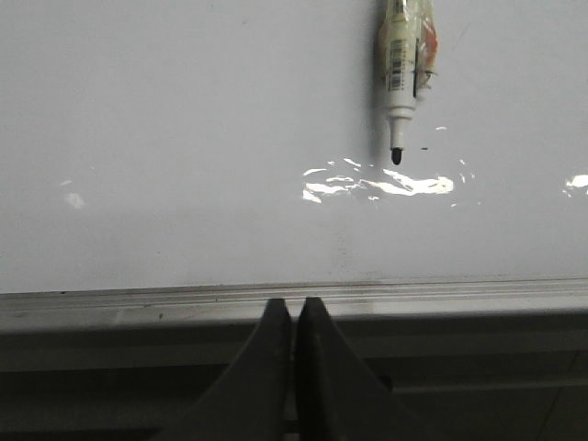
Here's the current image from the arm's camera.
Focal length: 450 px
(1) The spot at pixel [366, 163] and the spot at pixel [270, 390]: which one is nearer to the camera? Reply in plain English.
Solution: It's the spot at pixel [270, 390].
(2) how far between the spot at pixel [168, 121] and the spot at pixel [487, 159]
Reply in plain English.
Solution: Around 16.4 cm, point to point.
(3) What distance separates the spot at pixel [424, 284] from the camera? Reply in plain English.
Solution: Its depth is about 23.4 cm.
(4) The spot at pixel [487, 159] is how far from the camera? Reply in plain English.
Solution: 23.5 cm from the camera.
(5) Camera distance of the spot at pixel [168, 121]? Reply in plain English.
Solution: It's 22.7 cm away.
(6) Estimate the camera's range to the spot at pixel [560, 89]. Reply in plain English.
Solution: The spot at pixel [560, 89] sits about 23.7 cm away.
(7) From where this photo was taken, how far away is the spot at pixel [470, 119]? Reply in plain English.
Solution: Close to 23.5 cm.
